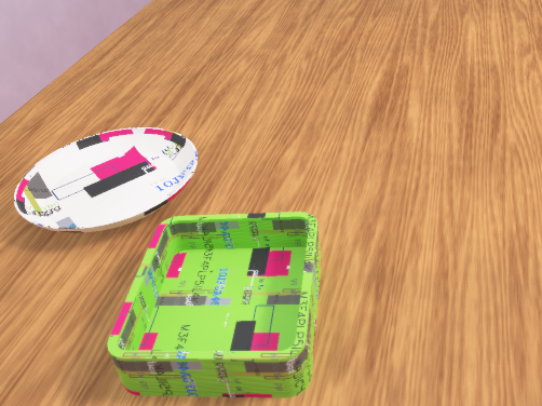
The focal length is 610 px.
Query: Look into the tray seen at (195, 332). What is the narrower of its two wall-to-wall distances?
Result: 3.5 inches
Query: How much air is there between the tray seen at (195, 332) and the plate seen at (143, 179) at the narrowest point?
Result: 1.3 inches
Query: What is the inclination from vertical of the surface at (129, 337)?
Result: 0°
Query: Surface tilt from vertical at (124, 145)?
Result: 55°
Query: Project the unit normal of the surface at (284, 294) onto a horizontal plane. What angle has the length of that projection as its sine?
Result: 0°
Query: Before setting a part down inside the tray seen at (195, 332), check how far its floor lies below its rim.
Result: 0.9 inches
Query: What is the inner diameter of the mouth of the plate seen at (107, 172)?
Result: 5.3 inches
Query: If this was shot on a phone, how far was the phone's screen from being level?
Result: 55°
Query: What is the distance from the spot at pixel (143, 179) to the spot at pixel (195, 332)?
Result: 6.9 inches
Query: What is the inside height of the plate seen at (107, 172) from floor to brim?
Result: 0.6 inches
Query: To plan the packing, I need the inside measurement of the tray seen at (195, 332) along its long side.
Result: 4.1 inches
